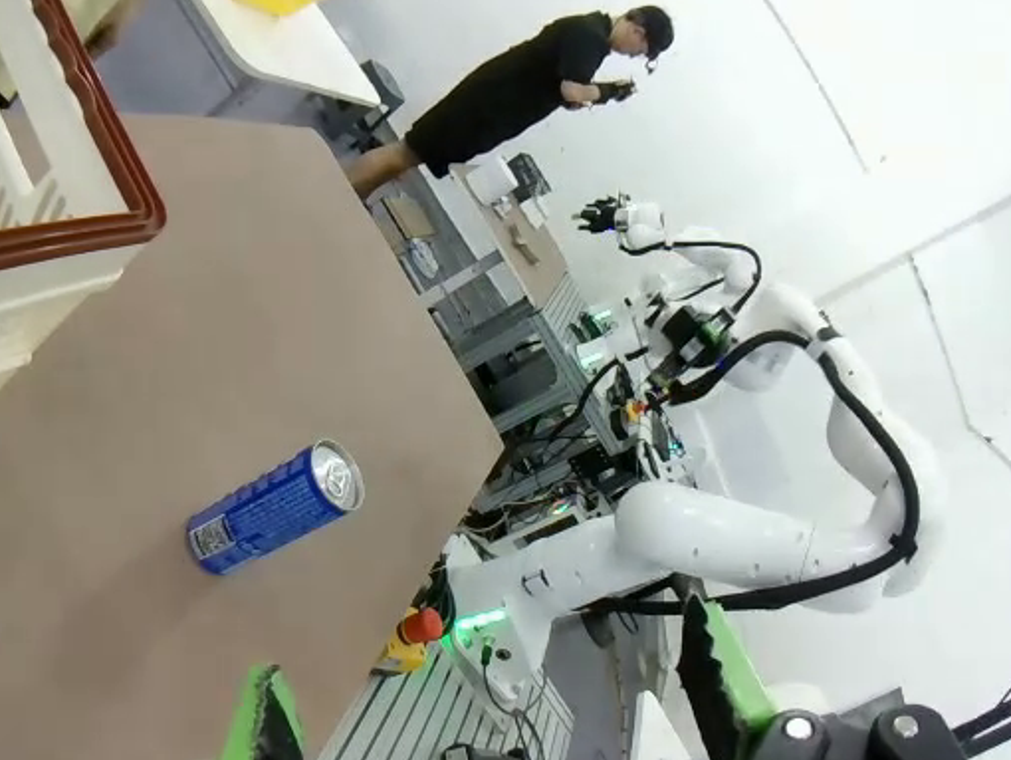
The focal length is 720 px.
<question>To pick up the blue can near (x=278, y=508), how wide is it across? In centimeters, please.</question>
<answer>4.9 centimeters.</answer>
<question>Tell me the distance from the viewpoint to the blue can near (x=278, y=508). In centimeters, please.</question>
<answer>47.2 centimeters.</answer>
